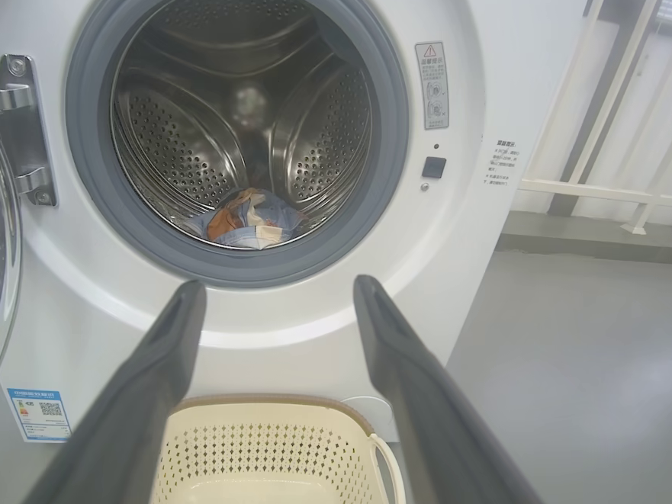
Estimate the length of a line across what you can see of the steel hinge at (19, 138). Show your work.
Actual size ≈ 13.6 cm
Opposite edges: (5, 54), (31, 203)
Size in the image = √((31 - 5)² + (203 - 54)²) = 151 px
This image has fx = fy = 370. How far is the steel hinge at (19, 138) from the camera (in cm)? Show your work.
Distance = focal length × actual size / size in the image = 370 × 13.6 / 151 = 33.3 cm
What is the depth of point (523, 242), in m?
1.352
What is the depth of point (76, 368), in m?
0.459
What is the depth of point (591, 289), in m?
1.183
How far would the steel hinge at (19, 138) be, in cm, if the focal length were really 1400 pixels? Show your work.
Distance = focal length × actual size / size in the image = 1400 × 13.6 / 151 = 126.1 cm
